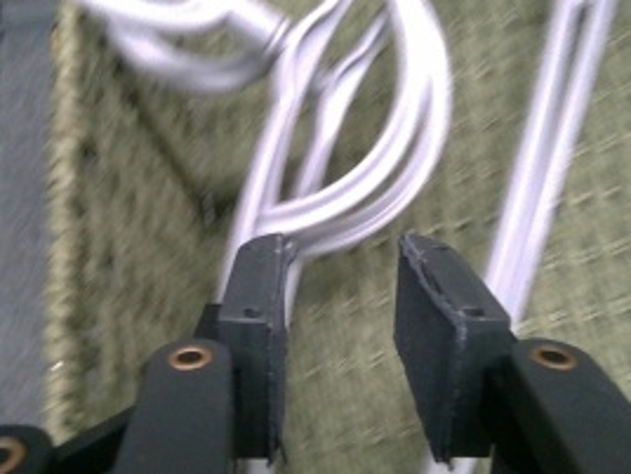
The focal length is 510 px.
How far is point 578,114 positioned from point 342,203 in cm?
13.2

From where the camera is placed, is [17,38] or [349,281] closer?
[349,281]

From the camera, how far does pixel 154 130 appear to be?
7.23 inches

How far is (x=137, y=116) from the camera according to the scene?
0.548ft

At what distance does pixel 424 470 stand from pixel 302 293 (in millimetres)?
82

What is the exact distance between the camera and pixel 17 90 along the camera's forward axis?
1.04 meters

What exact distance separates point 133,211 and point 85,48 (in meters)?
0.04

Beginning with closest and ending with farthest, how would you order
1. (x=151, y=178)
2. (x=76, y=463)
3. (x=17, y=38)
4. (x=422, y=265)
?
1. (x=76, y=463)
2. (x=422, y=265)
3. (x=151, y=178)
4. (x=17, y=38)

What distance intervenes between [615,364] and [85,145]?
0.645ft

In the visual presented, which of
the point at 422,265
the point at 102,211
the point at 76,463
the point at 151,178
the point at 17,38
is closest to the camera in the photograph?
the point at 76,463

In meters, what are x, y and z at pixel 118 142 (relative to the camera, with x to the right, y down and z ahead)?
(-0.057, -0.027, 0.145)

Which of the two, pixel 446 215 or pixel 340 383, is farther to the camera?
pixel 446 215

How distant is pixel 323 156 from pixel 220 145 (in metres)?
0.08

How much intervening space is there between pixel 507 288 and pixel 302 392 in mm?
91

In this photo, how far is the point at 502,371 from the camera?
0.07 m

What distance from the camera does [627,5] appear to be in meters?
0.25

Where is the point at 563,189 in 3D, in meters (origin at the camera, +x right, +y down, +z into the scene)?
(0.105, -0.020, 0.223)

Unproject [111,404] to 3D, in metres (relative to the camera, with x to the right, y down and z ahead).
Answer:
(-0.047, 0.039, 0.115)

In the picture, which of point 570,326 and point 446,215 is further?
point 446,215

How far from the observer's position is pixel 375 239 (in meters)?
0.22

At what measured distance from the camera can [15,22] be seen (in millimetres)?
1108

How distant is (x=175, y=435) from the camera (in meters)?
0.06

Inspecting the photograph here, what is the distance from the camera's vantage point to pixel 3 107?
1.02 m
